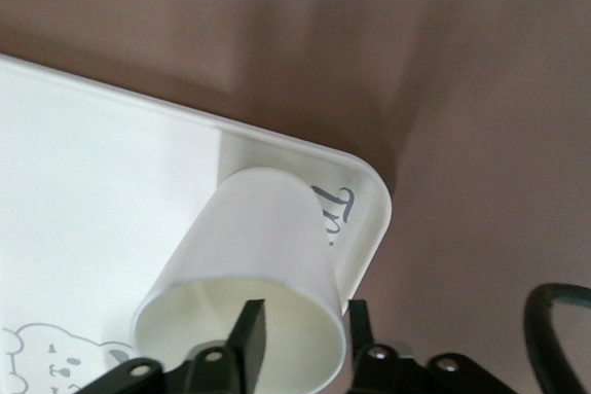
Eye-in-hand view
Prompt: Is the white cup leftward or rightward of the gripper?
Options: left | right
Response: left

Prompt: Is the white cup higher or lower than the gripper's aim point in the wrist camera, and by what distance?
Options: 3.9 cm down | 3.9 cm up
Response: 3.9 cm up

